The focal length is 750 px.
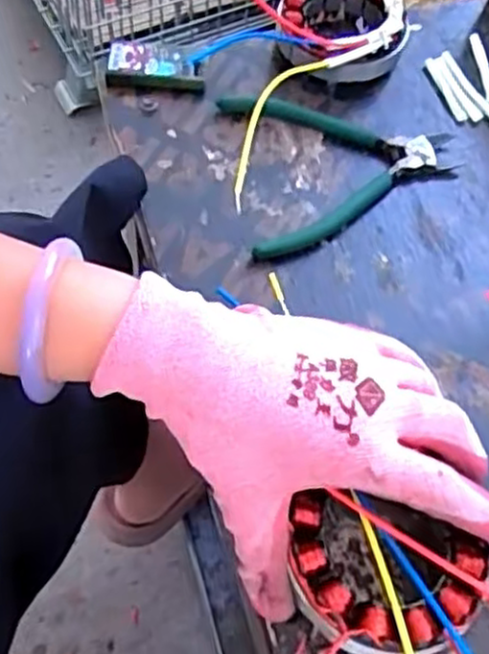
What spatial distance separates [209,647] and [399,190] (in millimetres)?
593

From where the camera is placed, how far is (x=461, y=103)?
1.598 feet

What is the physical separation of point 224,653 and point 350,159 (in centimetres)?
47.7

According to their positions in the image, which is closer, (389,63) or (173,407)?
(173,407)

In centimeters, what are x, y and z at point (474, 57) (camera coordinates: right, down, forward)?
(16.1, -18.9, 51.4)

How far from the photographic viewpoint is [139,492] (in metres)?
0.731

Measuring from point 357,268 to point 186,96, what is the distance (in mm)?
163

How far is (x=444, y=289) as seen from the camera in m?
0.427

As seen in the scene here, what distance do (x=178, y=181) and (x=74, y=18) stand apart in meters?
0.735

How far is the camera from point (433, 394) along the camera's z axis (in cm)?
32.9

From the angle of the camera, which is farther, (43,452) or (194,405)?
(43,452)

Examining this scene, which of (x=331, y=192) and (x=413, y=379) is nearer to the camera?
(x=413, y=379)

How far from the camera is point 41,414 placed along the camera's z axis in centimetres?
37.5

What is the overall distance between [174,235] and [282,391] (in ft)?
0.531

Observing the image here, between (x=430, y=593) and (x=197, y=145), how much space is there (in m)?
0.277

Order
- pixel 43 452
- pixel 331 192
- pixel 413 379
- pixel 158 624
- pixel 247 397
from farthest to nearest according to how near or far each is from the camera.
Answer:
pixel 158 624 → pixel 331 192 → pixel 43 452 → pixel 413 379 → pixel 247 397

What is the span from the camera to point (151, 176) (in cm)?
44.5

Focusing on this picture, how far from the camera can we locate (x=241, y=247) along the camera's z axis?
422mm

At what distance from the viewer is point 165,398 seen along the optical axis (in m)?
0.292

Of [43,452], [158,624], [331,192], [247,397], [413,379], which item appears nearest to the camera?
[247,397]

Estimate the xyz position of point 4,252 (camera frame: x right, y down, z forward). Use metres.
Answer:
(-0.103, -0.032, 0.312)

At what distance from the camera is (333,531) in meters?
0.361

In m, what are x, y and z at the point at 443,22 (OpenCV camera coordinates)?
(0.146, -0.222, 0.531)
